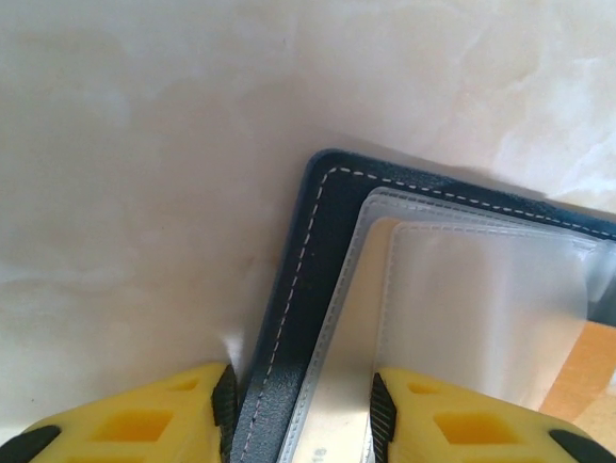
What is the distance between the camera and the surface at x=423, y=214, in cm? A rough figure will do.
Maybe 9 cm.
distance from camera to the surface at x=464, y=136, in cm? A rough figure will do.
8 cm or so.
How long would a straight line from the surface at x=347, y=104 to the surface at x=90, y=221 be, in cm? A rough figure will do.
5 cm or so.
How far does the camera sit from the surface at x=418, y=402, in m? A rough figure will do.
0.07 m.
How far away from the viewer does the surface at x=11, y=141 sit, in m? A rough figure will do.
0.07 m or so.
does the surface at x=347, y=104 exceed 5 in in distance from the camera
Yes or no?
No
